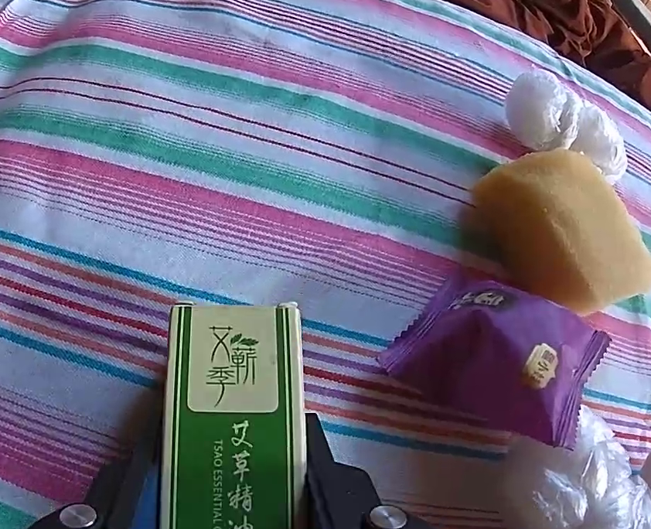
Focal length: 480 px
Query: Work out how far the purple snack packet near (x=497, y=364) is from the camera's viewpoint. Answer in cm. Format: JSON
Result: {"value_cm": 12.2}
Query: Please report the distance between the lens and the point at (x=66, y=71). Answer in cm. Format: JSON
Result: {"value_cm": 17.1}
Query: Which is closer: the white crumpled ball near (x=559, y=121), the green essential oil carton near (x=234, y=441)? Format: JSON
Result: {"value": "green essential oil carton"}
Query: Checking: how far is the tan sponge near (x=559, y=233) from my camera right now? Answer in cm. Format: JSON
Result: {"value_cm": 15.8}
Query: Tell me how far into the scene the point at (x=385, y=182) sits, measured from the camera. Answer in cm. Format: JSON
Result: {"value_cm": 18.4}
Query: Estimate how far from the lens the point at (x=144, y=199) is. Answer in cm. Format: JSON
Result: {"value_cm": 15.0}
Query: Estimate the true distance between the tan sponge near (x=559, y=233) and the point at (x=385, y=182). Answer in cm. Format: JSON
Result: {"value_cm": 7.0}
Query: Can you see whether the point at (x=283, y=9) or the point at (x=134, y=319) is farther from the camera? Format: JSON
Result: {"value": "point at (x=283, y=9)"}
